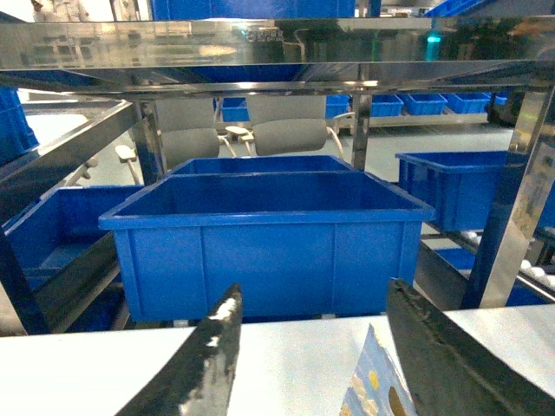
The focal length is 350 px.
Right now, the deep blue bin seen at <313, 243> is 40 centimeters from the gripper tips.
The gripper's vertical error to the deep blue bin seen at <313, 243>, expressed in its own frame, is 22 centimeters down.
